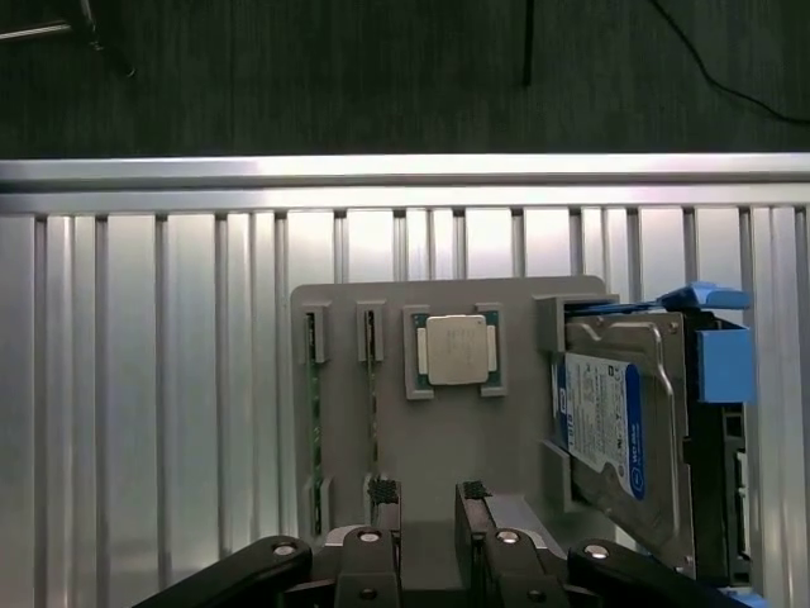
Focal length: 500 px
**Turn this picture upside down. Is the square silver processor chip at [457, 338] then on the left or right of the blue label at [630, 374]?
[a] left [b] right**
b

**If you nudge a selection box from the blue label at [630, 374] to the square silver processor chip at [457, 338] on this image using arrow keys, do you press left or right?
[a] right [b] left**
b

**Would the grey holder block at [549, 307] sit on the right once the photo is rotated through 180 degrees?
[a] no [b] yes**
a

